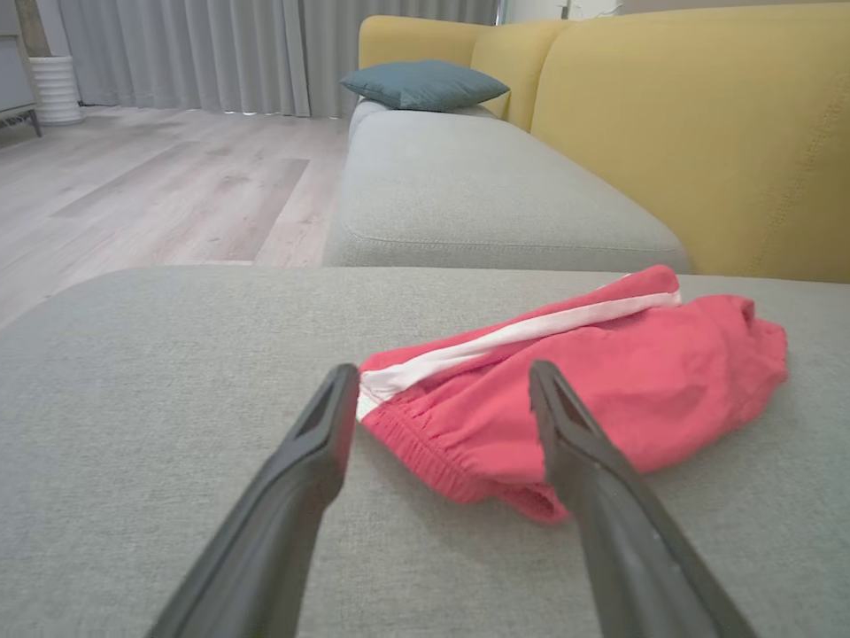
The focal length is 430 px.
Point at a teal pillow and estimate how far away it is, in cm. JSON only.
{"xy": [423, 84], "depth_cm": 149.2}
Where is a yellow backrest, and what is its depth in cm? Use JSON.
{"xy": [760, 134], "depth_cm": 58.7}
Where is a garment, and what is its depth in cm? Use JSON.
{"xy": [652, 381], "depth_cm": 22.1}
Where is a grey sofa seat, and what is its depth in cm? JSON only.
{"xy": [477, 194], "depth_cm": 67.4}
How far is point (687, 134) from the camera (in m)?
0.729
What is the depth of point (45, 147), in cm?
203.8
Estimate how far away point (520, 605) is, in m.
0.170
